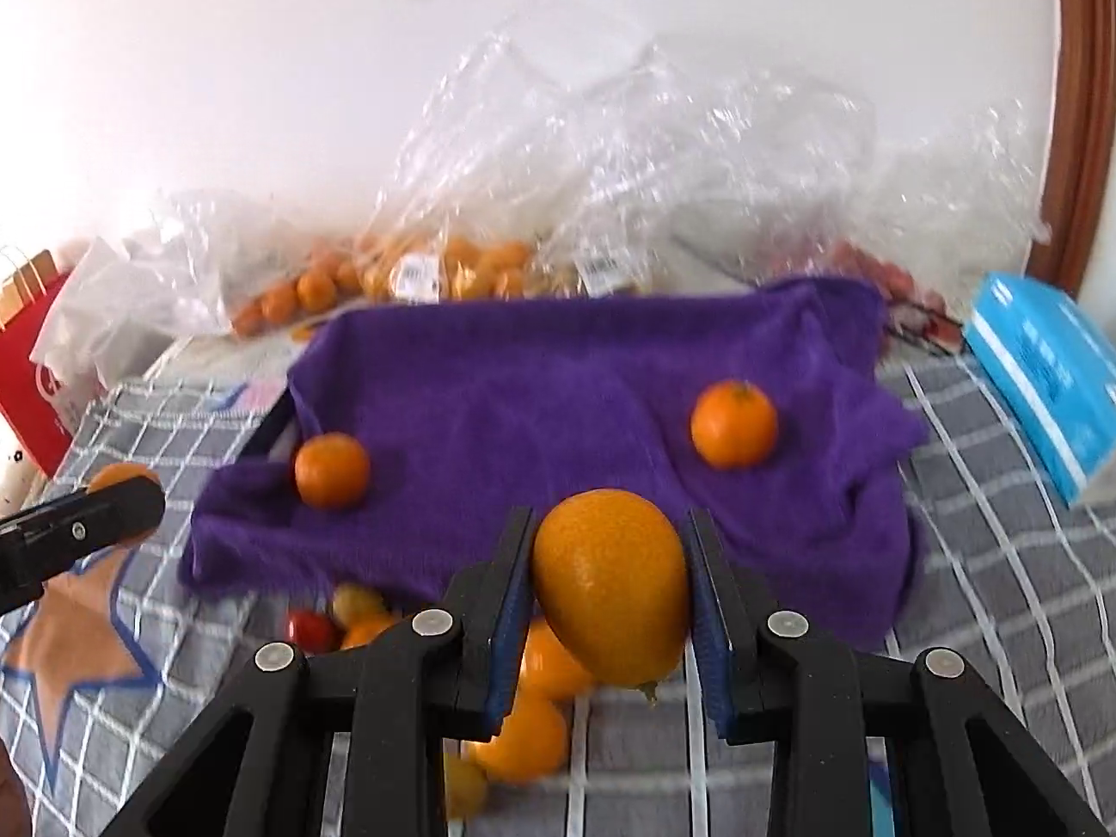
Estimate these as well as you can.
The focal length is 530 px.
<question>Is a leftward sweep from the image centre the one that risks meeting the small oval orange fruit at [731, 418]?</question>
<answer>no</answer>
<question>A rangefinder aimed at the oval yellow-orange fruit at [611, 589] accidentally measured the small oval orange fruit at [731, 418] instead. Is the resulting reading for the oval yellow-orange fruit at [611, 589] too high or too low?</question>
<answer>too high</answer>
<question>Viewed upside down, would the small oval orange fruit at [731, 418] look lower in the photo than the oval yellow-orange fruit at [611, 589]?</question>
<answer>yes</answer>
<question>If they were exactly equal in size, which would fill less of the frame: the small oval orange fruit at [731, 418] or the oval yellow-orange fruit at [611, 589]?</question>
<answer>the small oval orange fruit</answer>
